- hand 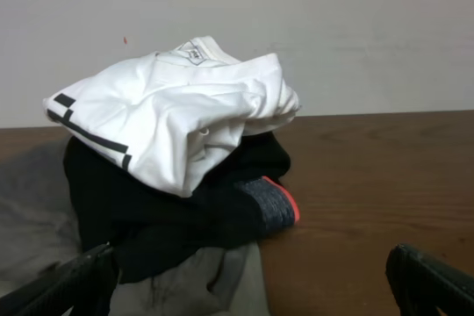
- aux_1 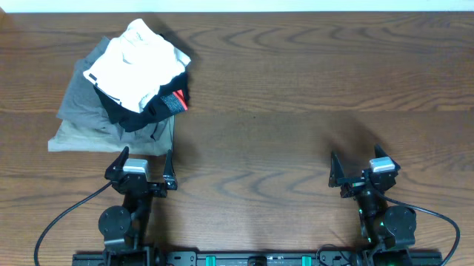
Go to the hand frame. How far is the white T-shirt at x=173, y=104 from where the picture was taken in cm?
about 22.1 cm
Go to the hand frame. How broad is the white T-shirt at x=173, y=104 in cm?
about 18.2 cm
